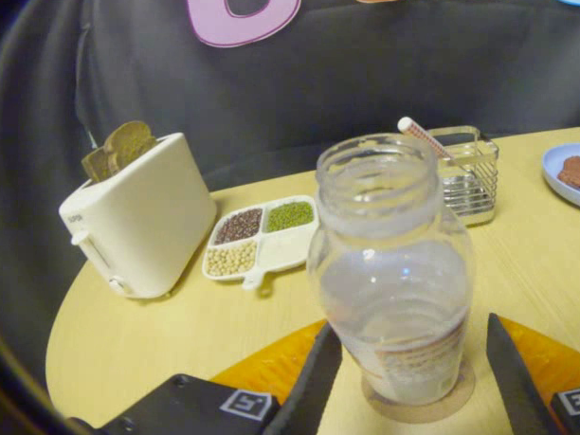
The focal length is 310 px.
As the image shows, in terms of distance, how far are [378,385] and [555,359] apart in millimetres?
96

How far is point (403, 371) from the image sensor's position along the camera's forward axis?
112 mm

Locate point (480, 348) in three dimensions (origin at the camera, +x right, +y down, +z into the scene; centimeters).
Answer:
(12.9, 11.7, 18.1)

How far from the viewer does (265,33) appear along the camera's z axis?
51.5 cm

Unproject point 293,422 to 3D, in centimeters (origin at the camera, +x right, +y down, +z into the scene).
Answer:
(-0.8, 6.9, 7.5)

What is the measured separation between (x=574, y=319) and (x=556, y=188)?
21.7cm

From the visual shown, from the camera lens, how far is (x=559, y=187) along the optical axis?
27.1 cm

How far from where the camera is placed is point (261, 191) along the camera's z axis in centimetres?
50.7

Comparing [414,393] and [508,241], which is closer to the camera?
[414,393]

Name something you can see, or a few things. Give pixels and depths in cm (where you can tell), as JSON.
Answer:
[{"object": "wire rack", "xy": [469, 173]}, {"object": "toaster", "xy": [137, 225]}, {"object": "bottle", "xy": [392, 279], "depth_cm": 8.6}, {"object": "round coaster", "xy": [424, 411], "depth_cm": 15.7}]

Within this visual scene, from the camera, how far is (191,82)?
0.588m

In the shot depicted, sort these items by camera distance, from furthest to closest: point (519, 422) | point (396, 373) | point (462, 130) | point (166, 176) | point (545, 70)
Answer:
point (545, 70), point (166, 176), point (462, 130), point (396, 373), point (519, 422)

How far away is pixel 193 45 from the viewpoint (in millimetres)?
539

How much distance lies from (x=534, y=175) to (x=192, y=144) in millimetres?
674

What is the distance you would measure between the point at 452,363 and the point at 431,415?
8.1cm

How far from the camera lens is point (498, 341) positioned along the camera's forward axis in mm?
99

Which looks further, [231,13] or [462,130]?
[231,13]

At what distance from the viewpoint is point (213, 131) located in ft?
2.133
